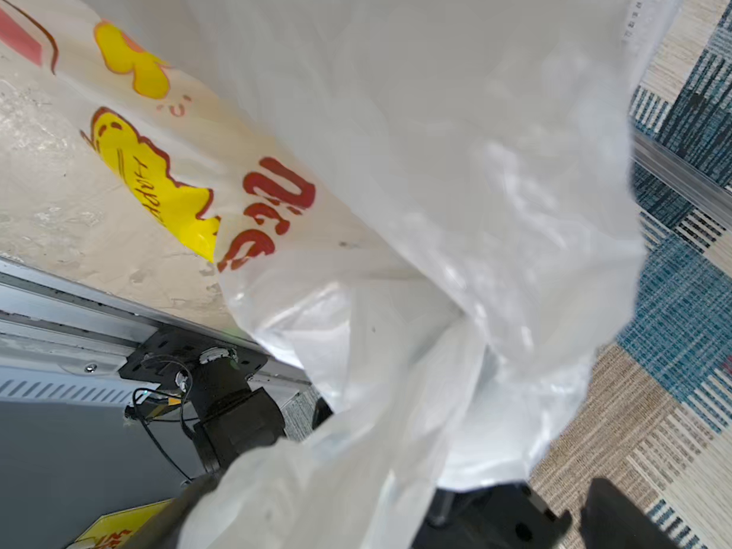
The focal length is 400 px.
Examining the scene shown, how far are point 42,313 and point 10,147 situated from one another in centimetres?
14.3

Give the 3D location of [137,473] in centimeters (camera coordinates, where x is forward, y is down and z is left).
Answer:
(59.3, 26.0, 31.4)

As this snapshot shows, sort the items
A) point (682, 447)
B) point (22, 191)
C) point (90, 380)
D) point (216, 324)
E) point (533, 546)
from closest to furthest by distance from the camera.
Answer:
1. point (533, 546)
2. point (22, 191)
3. point (90, 380)
4. point (216, 324)
5. point (682, 447)

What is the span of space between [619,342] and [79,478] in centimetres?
79.7

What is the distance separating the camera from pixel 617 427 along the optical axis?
604 millimetres

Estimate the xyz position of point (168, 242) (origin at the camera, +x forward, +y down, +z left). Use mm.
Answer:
(364, -26, 168)

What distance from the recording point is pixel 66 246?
0.315 m

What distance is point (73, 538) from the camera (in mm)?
611

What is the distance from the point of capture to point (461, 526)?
12.9 cm

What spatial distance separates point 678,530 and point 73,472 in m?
0.809

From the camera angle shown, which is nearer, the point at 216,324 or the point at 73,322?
the point at 73,322

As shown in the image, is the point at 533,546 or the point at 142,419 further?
the point at 142,419

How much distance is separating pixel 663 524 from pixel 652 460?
82 millimetres

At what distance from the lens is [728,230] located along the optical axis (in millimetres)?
639

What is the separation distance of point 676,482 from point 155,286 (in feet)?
2.429

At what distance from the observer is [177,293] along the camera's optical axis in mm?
410

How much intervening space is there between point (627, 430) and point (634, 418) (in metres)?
0.021

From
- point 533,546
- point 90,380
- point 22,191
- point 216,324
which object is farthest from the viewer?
point 216,324

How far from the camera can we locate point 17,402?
15.18 inches

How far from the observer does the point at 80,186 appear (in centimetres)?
29.0

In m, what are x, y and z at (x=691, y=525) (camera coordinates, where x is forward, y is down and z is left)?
(0.533, 0.345, -0.478)

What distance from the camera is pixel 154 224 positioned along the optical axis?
344 mm

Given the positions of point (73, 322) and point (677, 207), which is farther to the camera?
point (677, 207)
